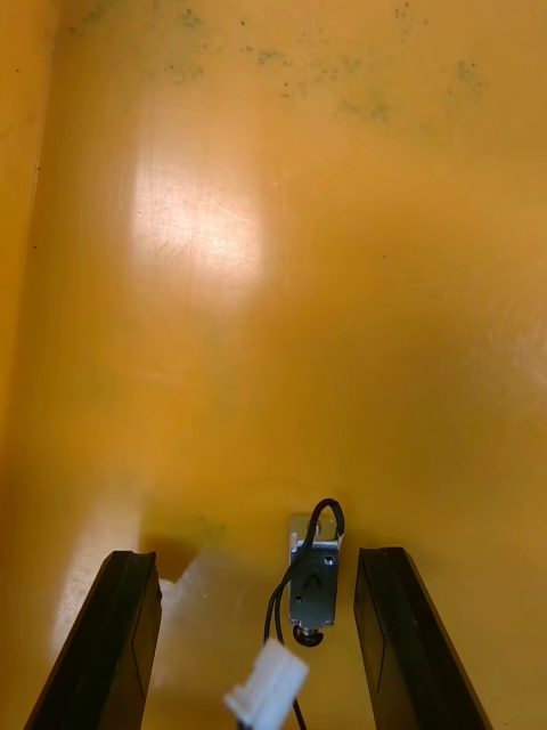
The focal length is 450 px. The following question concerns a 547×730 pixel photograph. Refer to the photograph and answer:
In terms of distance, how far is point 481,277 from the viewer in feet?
0.312

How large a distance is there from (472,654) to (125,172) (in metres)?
0.139

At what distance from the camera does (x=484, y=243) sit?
0.094m

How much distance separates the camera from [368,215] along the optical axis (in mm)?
94

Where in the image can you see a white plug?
[268,690]

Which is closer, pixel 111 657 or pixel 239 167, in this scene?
pixel 111 657

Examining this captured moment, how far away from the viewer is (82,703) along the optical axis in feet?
0.216

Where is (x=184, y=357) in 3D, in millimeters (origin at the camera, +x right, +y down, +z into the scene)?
(-18, 1, 101)

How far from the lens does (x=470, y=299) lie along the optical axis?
0.096 metres

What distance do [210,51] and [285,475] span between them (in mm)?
92

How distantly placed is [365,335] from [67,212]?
0.231 ft

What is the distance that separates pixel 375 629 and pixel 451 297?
6.8 cm

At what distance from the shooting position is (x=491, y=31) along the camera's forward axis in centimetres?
8.8

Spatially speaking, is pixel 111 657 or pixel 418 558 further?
pixel 418 558

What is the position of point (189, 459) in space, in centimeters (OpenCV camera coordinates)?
(-1.7, 2.5, 10.5)

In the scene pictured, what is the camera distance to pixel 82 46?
0.092 m

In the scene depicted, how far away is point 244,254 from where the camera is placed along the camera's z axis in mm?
97
